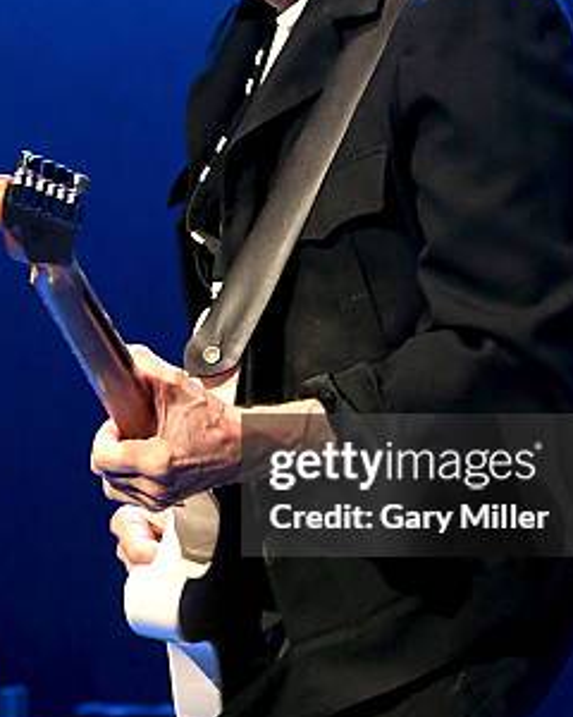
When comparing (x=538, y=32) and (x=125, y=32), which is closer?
(x=538, y=32)

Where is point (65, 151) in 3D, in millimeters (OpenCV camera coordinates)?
(-471, -440, 9301)

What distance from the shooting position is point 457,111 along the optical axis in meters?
3.58

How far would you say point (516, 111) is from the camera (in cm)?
357

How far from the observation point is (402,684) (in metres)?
3.60

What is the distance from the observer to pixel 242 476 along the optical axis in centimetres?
368

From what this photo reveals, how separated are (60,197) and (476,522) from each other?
0.58 metres

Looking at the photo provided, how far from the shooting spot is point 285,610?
149 inches

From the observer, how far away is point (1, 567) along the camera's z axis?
30.8ft

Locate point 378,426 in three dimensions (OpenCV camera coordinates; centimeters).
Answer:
(8, 6, 357)

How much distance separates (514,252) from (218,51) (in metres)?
1.38

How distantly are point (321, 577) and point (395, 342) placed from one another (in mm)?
216

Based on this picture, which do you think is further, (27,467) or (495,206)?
(27,467)

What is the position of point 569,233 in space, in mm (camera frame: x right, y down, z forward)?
(230, -102, 3553)

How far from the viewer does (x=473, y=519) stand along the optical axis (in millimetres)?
3666

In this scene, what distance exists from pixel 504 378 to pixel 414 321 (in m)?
0.32

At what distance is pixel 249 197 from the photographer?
4111 mm

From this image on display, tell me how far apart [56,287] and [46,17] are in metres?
5.38

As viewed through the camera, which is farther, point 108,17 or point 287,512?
point 108,17

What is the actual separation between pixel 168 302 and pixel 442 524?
5728 millimetres

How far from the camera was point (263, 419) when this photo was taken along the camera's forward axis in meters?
3.65
